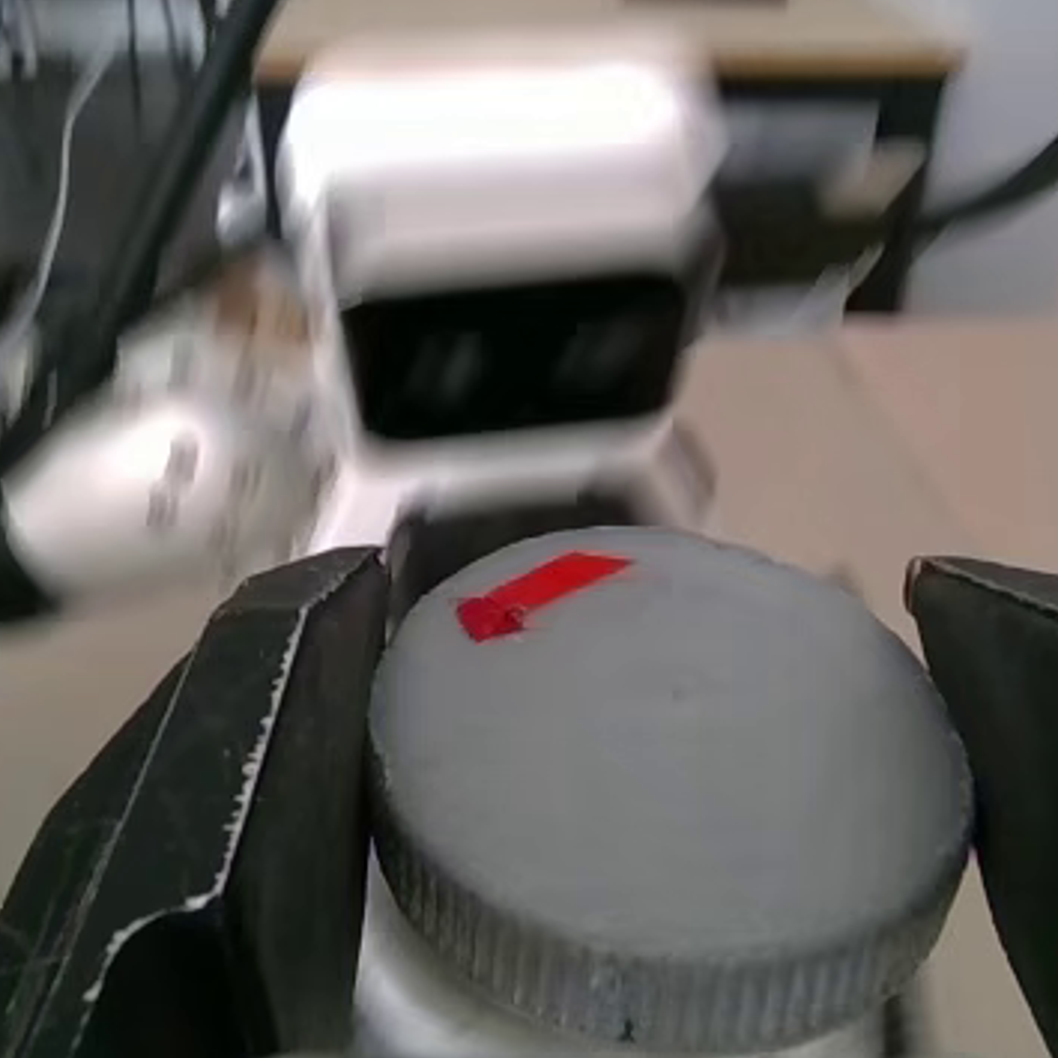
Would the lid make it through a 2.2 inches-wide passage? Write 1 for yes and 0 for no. 1
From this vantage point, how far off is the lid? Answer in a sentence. Its depth is about 3 inches.
